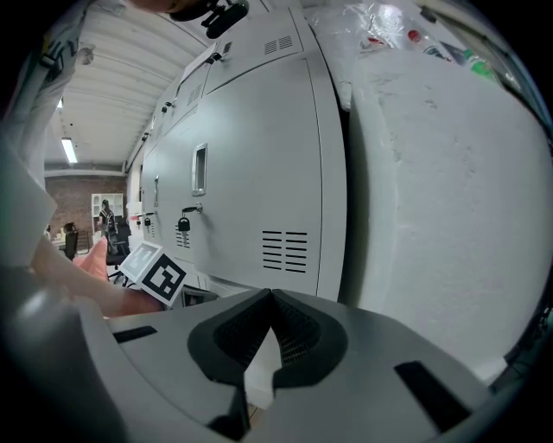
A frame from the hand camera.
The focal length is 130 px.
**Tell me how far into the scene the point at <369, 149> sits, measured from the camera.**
Its depth is about 12.7 centimeters.

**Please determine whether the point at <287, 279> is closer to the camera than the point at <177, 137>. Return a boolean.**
true

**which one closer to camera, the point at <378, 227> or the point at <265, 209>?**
The point at <378, 227> is closer to the camera.

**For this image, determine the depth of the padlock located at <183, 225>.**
Maybe 21.5 centimeters.

